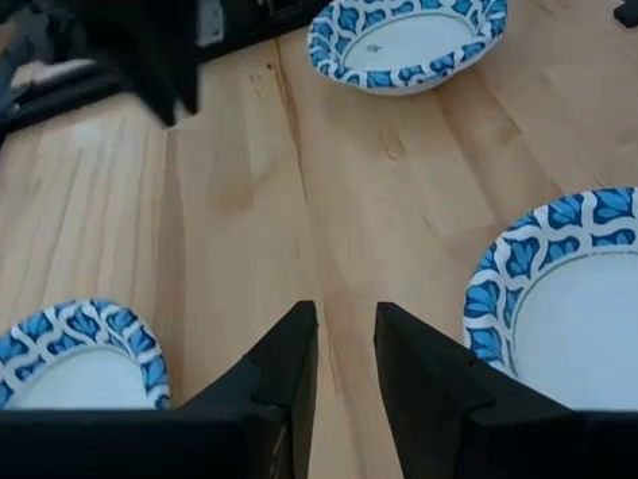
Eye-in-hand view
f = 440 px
Q: Is the blue-and-white rimmed bowl at pixel (389, 46) at a distance of less than 20cm from the tips of the gripper fingers?
A: no
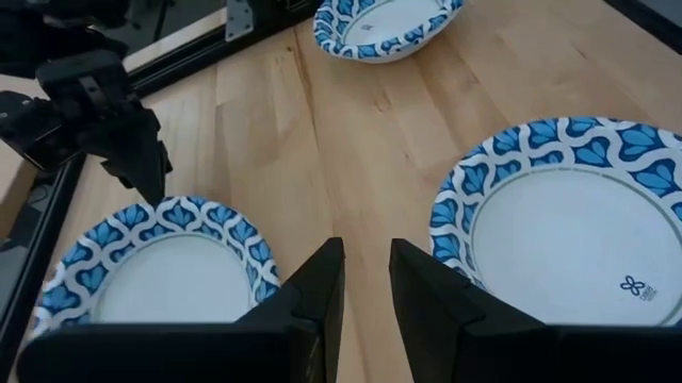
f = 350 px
Q: Is the blue-and-white rimmed bowl at pixel (370, 31) at a distance of less than 94cm from the tips of the gripper fingers?
A: yes
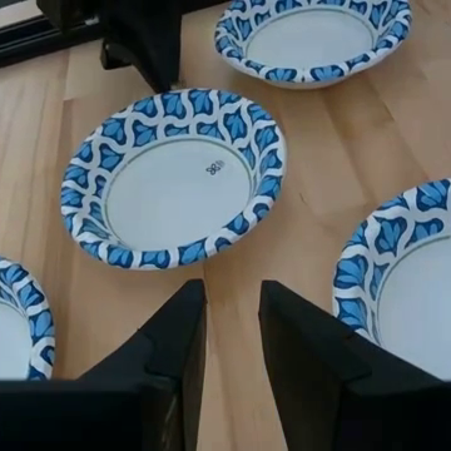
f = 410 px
Q: Is the blue-and-white rimmed bowl at pixel (297, 43) at a distance of less than 28cm from the tips of the gripper fingers?
A: no
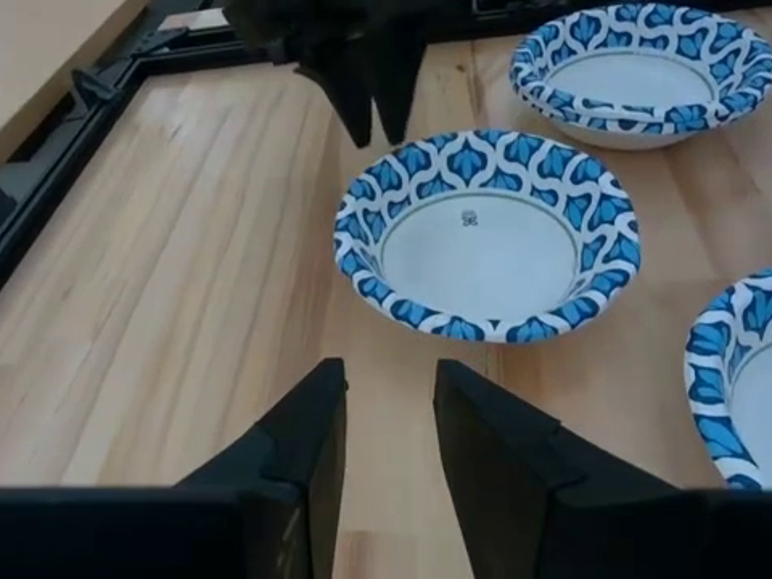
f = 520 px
Q: Is the blue-and-white rimmed bowl at pixel (488, 240) at a distance of less than 44cm from the tips of the gripper fingers?
A: yes
